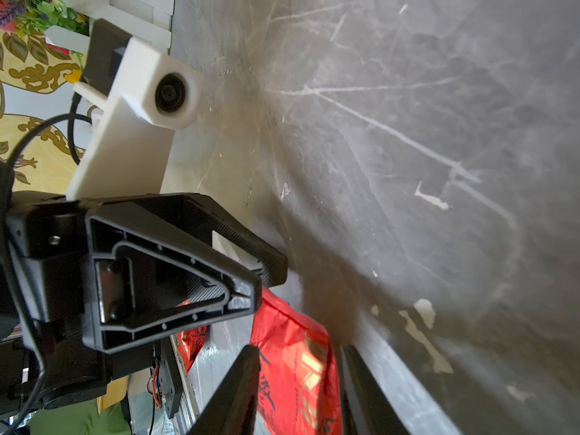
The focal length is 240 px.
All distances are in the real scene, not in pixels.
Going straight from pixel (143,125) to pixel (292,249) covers 10.8cm.
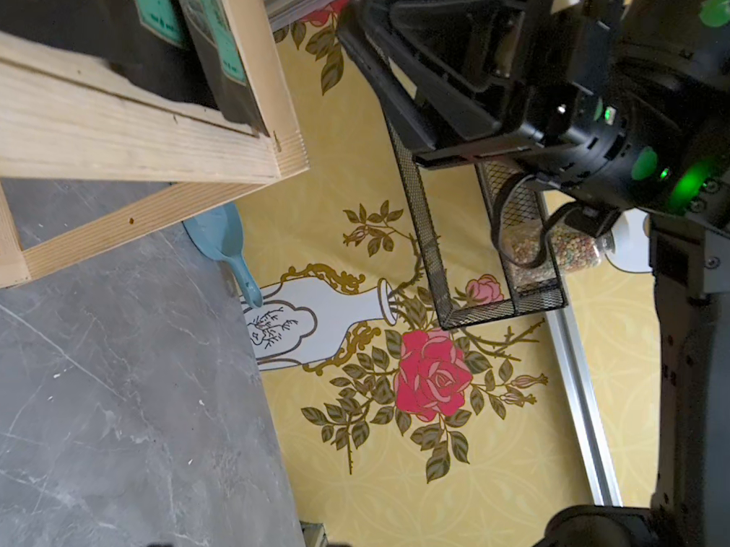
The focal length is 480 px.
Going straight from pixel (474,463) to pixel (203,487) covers 42.5cm.
